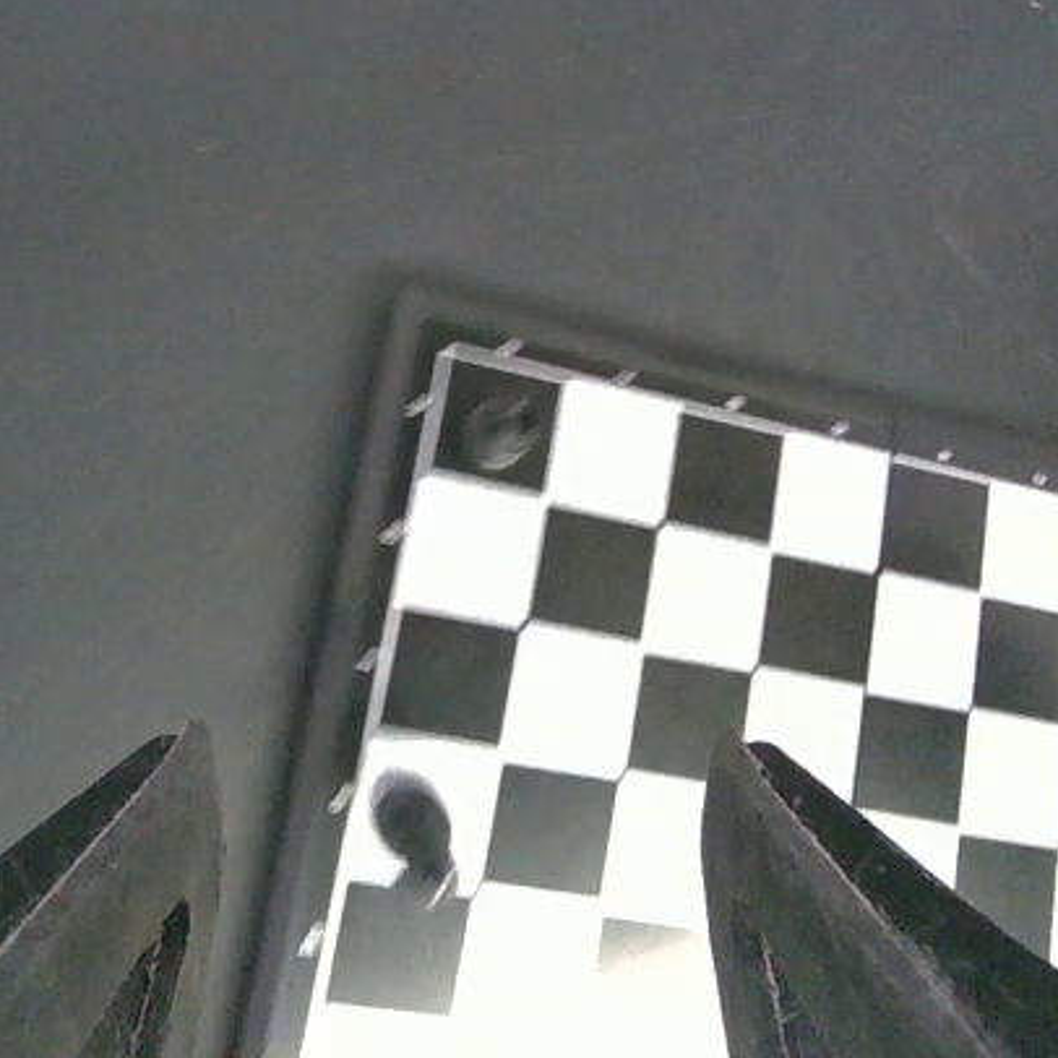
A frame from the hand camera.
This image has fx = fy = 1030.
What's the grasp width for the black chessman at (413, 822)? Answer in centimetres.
1.5 cm.
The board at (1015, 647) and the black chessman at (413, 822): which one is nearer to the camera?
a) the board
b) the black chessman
b)
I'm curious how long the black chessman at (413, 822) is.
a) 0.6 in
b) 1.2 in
b)
